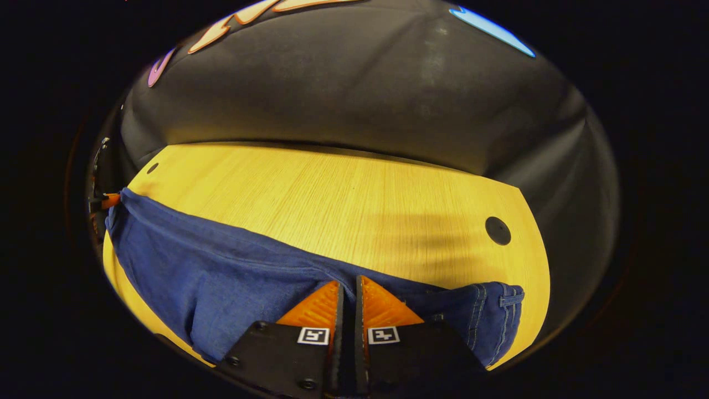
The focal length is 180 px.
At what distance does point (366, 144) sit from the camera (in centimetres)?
29.7

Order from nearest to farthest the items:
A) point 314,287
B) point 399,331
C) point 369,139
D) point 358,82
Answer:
point 399,331
point 314,287
point 358,82
point 369,139

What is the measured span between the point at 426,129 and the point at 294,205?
0.239 m

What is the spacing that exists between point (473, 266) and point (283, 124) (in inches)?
15.11

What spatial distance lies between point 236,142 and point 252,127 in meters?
0.077

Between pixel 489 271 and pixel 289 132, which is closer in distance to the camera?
pixel 489 271

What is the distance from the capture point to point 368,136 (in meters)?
0.284

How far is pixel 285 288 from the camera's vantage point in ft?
0.444

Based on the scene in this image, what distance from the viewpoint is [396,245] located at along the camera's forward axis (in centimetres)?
18.5

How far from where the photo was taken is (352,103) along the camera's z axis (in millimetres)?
232

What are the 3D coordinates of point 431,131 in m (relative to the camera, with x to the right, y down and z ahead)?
(0.125, -0.135, 0.251)

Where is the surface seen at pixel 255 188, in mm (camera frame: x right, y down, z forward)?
(-144, -25, 230)

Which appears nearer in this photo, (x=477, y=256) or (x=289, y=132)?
(x=477, y=256)

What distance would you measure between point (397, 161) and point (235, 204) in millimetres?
268

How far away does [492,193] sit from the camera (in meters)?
0.259

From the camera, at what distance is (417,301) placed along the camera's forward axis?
13.2 cm

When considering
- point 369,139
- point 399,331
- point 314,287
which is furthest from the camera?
point 369,139

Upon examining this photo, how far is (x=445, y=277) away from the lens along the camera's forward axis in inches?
6.23

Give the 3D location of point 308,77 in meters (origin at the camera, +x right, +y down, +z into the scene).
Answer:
(-0.066, -0.206, 0.188)

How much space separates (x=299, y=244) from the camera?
0.179 metres

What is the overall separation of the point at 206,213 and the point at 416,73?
364 millimetres

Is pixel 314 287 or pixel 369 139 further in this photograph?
pixel 369 139

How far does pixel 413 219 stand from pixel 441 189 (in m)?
0.086
